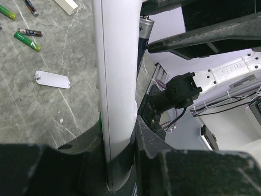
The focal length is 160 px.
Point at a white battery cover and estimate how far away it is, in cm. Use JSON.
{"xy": [52, 79], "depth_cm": 28.7}
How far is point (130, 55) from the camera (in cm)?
6.9
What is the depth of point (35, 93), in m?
0.256
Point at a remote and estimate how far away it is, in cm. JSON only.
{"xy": [118, 81], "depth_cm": 7.2}
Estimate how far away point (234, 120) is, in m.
0.867
